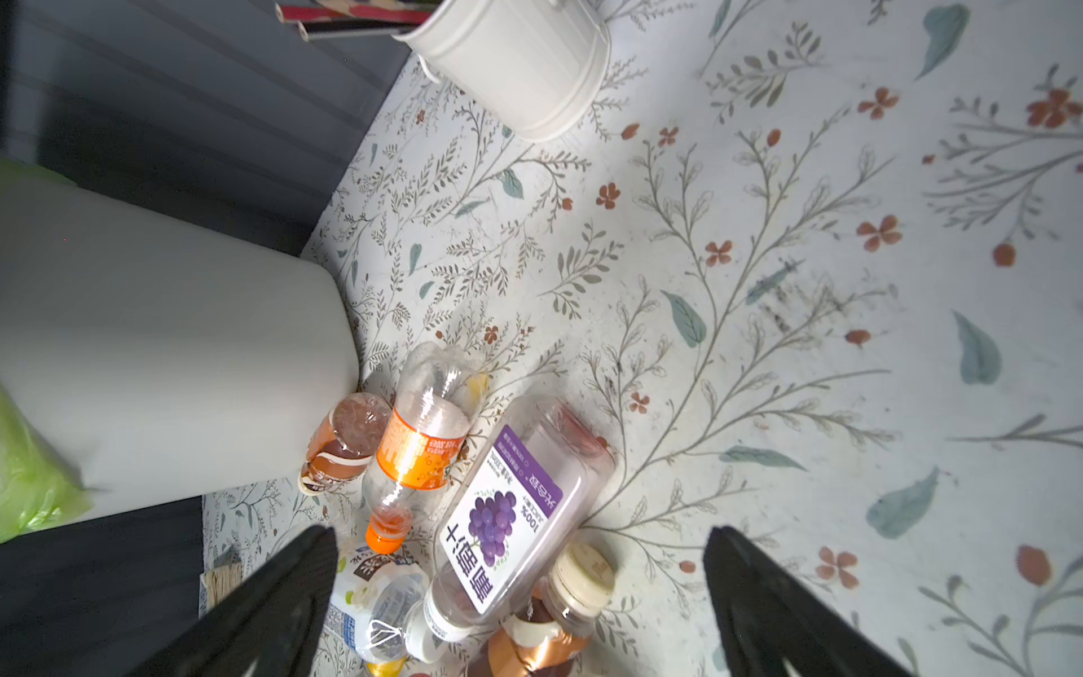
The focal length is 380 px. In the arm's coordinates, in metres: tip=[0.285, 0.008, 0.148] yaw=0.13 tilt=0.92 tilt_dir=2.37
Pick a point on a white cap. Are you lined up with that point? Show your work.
White cap: at (581, 576)
Where the gripper would land if lowered vertically: (684, 477)
Gap right in the picture ~ -0.050 m
Gap up in the picture ~ -0.048 m
Picture right, in the arm's axes = (cos(yaw), sin(yaw)) = (cos(0.13), sin(0.13)) = (0.992, 0.130)
Picture up, in the arm's axes = (-sin(yaw), cos(yaw)) = (-0.130, 0.992)
Move = gap right * picture right + gap up * picture up = -0.050 * (0.992, 0.130) + (-0.048) * (-0.130, 0.992) = (-0.043, -0.054) m
Target = tip + move = (0.285, 0.008) + (-0.043, -0.054) = (0.242, -0.046) m
Length of the move = sqrt((-0.043)**2 + (-0.054)**2) = 0.069 m
Lined up (within 0.02 m)? 0.069 >= 0.02, so no
